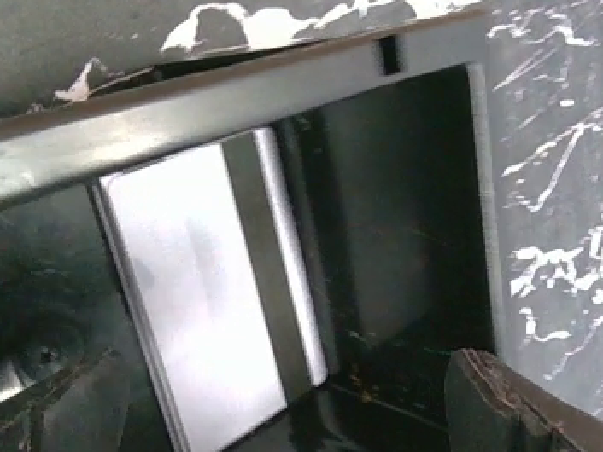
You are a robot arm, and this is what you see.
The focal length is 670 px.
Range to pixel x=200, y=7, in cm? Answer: About 18.8 centimetres.
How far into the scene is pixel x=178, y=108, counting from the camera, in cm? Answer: About 9.6 centimetres from the camera.
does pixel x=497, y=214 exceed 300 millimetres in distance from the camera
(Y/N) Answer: N
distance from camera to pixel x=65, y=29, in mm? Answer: It's roughly 165 millimetres from the lens.
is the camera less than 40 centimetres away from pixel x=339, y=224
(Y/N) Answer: Y
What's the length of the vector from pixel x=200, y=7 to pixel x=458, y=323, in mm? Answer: Estimated: 109 millimetres.
